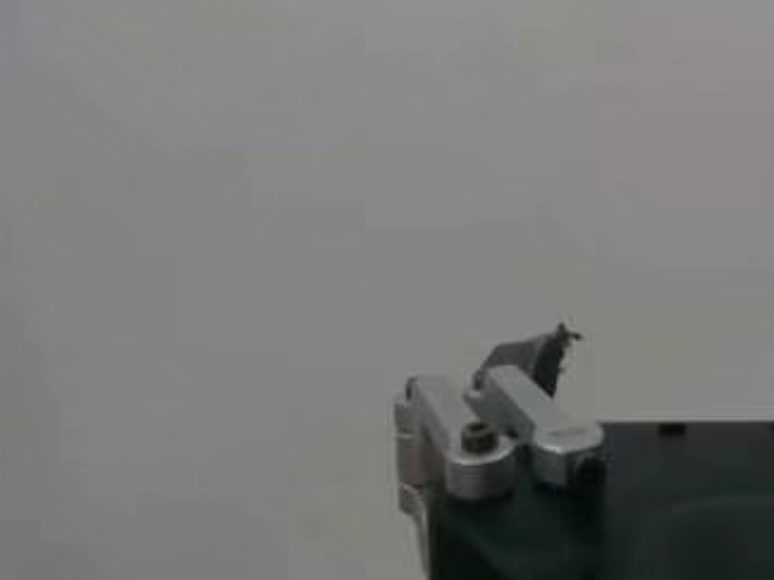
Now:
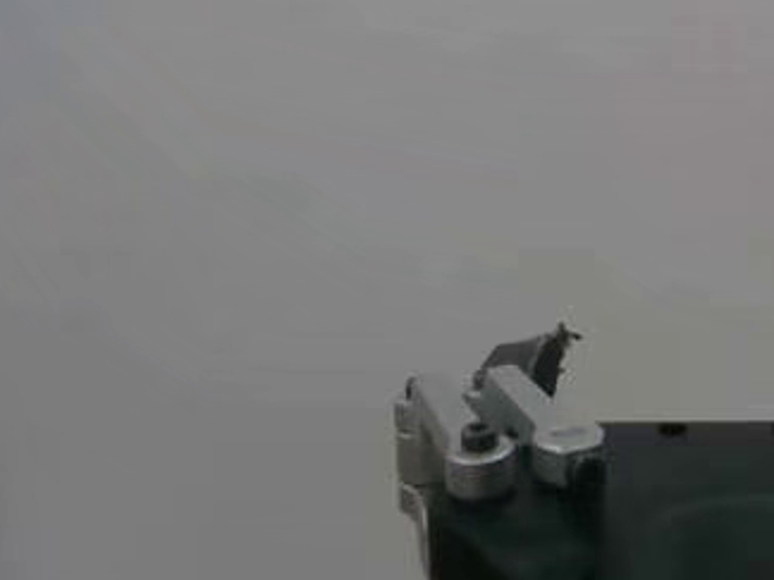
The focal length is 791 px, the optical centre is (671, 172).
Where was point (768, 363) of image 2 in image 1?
[718, 333]
